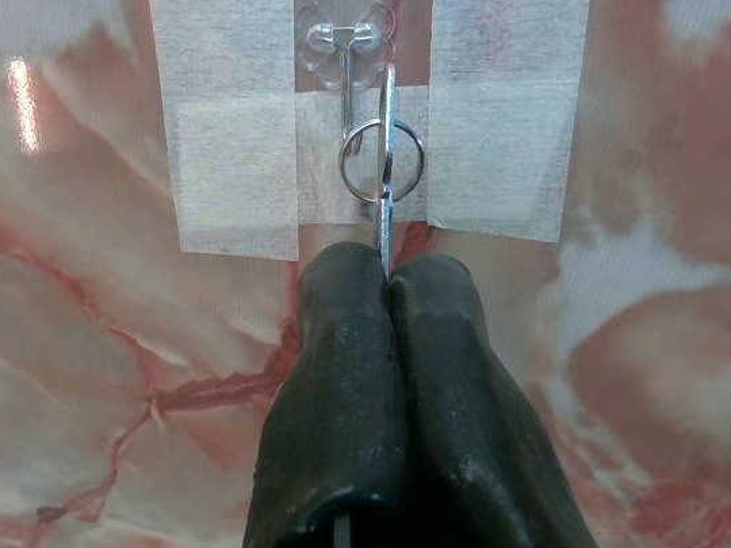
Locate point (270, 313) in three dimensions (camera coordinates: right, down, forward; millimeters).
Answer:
(-27, 11, 152)

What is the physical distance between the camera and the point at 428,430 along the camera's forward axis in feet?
0.21

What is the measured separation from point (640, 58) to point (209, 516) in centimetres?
19.1

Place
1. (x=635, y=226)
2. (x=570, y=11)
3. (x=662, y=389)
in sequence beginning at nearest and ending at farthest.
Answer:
(x=570, y=11) < (x=635, y=226) < (x=662, y=389)

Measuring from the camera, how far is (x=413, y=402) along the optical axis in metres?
0.07

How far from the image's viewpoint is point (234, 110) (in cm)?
12.6

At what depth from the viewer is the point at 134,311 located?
0.509 ft

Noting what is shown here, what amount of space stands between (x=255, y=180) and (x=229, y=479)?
10.8 centimetres

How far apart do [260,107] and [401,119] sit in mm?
33

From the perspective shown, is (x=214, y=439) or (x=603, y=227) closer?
(x=603, y=227)

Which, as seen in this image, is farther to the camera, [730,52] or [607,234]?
[607,234]

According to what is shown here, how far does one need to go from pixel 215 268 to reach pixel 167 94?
4.6 centimetres

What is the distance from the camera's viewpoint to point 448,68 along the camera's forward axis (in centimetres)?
11.9

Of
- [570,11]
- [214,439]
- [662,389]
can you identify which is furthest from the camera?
[214,439]

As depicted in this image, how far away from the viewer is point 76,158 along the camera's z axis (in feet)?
0.44

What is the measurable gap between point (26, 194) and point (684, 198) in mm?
164

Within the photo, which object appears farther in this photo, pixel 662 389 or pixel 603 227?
pixel 662 389

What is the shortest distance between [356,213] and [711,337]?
99 mm

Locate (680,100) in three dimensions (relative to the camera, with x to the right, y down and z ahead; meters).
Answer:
(0.068, -0.038, 0.120)

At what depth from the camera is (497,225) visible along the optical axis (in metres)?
0.14

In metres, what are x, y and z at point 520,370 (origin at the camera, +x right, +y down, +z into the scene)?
(0.043, 0.027, 0.156)

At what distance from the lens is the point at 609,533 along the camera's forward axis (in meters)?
0.19

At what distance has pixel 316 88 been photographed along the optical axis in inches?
4.82
